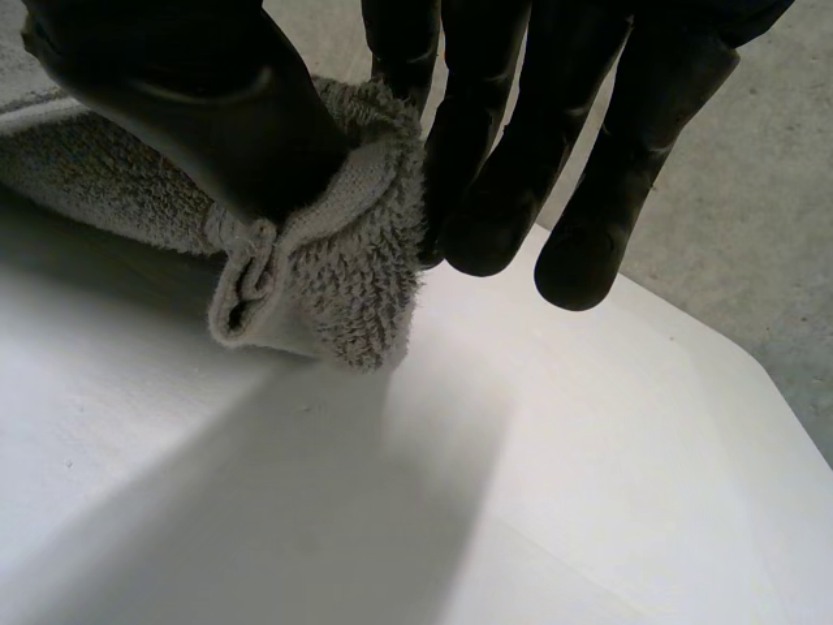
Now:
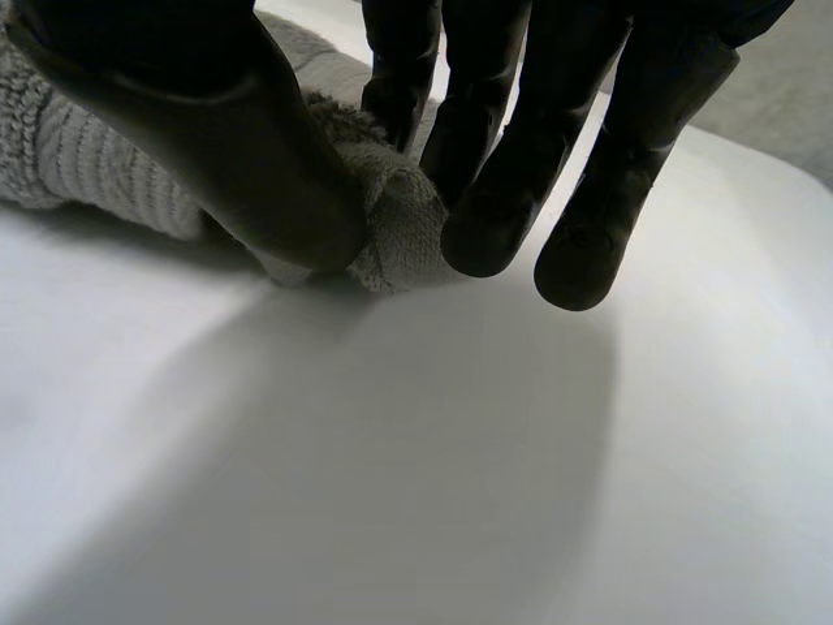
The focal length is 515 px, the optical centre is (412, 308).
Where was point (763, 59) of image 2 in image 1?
[726, 262]
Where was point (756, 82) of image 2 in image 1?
[720, 278]
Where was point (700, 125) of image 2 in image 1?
[674, 302]
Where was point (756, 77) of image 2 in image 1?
[721, 274]
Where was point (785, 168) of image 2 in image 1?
[738, 354]
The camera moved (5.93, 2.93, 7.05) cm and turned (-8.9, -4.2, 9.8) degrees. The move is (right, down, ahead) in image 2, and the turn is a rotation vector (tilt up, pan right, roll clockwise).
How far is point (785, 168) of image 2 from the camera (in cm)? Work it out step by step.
Same point in image 1: (738, 354)
Lens distortion: small
Corrected for the turn = (738, 354) rotated by (8.9, 4.2, -9.8) degrees = (792, 212)
Parallax in y = 212 - 168 = 44 px
Pixels from centre = 212 - 308 = -96 px
Depth = (focal length * move down - pixels from centre * move ahead) / parallax = (515 * 2.93 - (-96) * 7.05) / 44 = (1508.95 - (-676.8)) / 44 = 2185.75 / 44 = 49.7 cm
